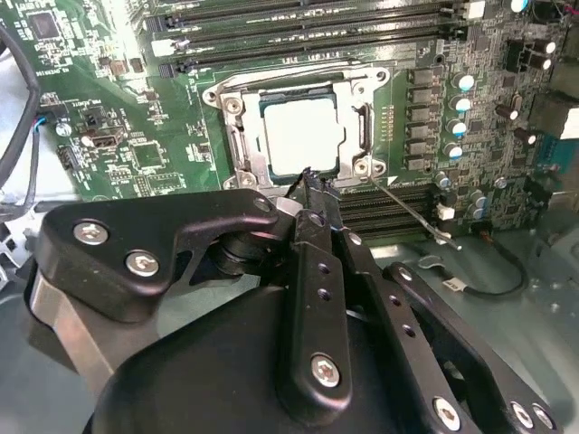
> Estimate depth: the surface at (449, 99).
0.204 m
> Estimate depth: the surface at (37, 191).
0.240 m
> Estimate depth: the cpu cover at (298, 83).
0.194 m
> Estimate depth: the green board at (136, 153).
0.214 m
> Estimate depth: the thin lever at (412, 212).
0.239 m
> Estimate depth: the surface at (278, 89).
0.191 m
> Is the surface at (61, 220) farther from the camera than the surface at (320, 62), or is it the other way around?
the surface at (320, 62)
